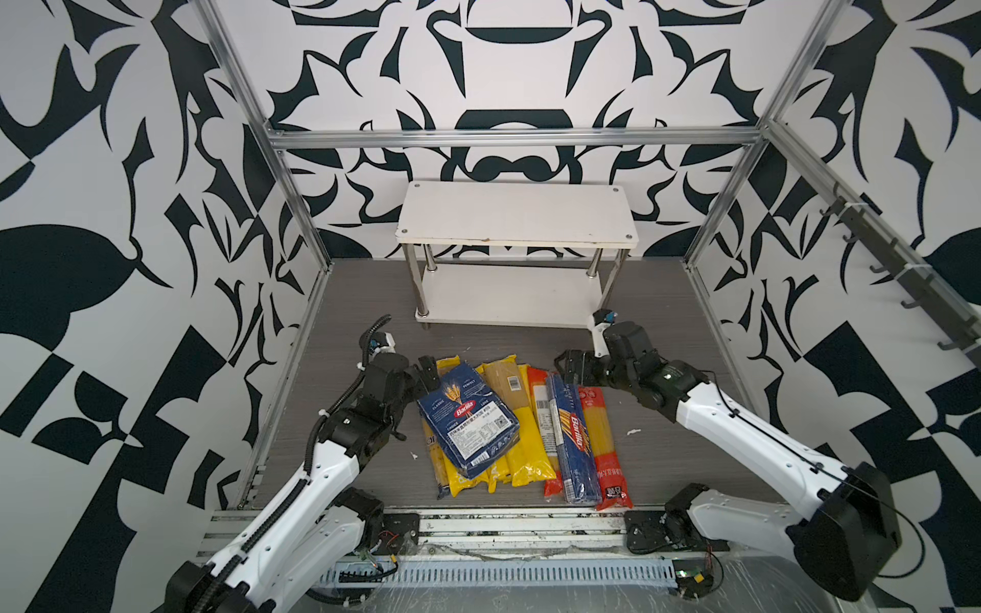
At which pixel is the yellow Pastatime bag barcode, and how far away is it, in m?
(531, 462), 0.778 m
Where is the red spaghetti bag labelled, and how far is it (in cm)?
(542, 382), 91.8 cm
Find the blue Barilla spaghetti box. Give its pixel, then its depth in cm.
(576, 447), 80.4 cm
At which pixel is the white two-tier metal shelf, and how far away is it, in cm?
(535, 255), 126.9 cm
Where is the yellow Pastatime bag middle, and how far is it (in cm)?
(501, 471), 79.0 cm
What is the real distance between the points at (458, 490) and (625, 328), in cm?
46.0
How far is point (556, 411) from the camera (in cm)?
84.9
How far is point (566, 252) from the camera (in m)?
1.271
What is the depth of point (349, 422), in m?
0.566
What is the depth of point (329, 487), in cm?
49.4
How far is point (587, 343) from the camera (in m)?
1.049
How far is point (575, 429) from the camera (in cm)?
82.8
